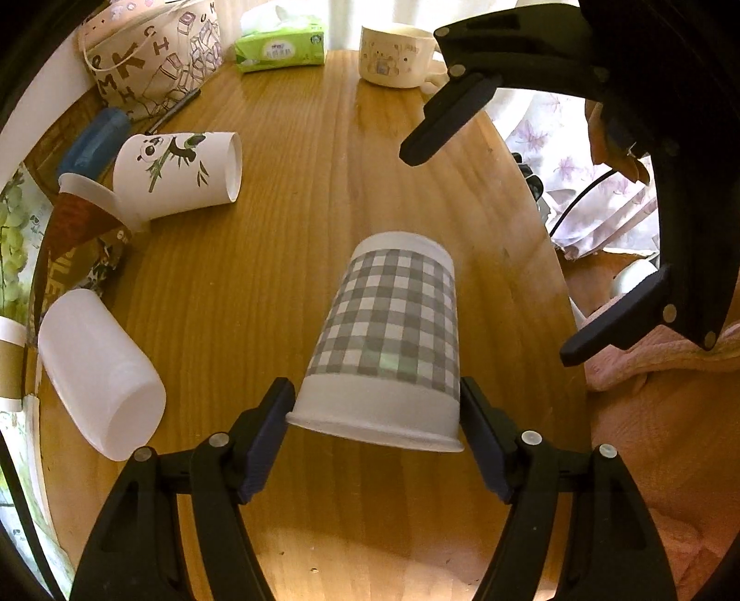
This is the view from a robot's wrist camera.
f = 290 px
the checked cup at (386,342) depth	8.6 centimetres.
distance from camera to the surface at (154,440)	11.6 centimetres.
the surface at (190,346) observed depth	14.0 centimetres.
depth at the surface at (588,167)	60.6 centimetres.
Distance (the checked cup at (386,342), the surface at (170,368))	13.4 centimetres.
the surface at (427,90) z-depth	27.8 centimetres.
